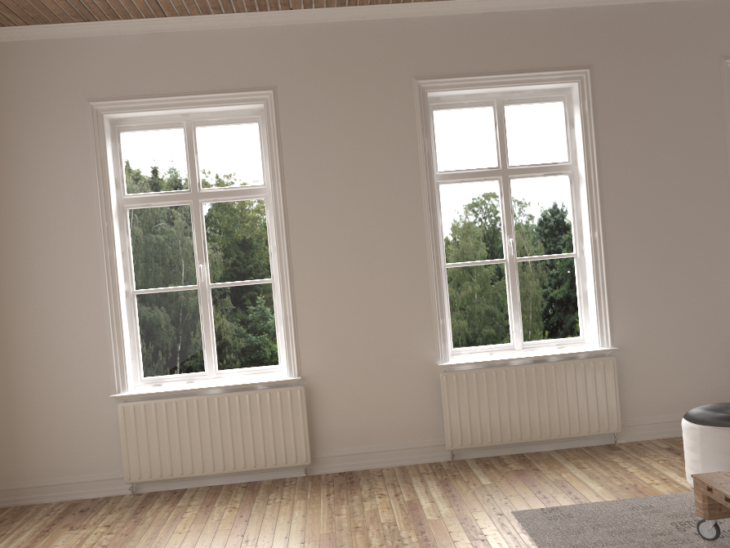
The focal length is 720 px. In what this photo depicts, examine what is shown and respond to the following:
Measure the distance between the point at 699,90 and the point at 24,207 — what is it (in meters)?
4.64

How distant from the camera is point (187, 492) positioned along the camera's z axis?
471 cm

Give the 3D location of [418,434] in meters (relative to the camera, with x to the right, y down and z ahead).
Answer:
(0.37, 1.09, 4.92)

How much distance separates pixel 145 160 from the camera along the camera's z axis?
5021 millimetres

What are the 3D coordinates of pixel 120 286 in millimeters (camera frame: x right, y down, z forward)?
(-1636, 82, 4873)

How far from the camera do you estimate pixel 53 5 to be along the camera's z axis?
4.40m

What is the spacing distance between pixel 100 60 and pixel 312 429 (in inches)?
111

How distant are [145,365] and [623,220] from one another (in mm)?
3456

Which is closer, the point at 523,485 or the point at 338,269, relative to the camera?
the point at 523,485

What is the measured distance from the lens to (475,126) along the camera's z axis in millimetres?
5147

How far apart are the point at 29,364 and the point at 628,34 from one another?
4610 mm

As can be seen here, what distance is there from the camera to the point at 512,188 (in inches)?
203

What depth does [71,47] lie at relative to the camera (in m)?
4.79

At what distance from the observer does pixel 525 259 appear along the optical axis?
5154mm

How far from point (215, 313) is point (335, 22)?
214 centimetres

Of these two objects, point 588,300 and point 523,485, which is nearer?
point 523,485

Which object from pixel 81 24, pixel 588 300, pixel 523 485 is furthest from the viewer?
pixel 588 300

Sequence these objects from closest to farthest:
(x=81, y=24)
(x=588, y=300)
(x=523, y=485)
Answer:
(x=523, y=485), (x=81, y=24), (x=588, y=300)

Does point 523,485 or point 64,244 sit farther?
point 64,244

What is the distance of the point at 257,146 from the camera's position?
506 centimetres

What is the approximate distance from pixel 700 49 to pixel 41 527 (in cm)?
527

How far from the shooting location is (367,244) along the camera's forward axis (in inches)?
193

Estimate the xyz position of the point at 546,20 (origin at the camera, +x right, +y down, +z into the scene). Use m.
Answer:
(1.25, -1.74, 4.96)
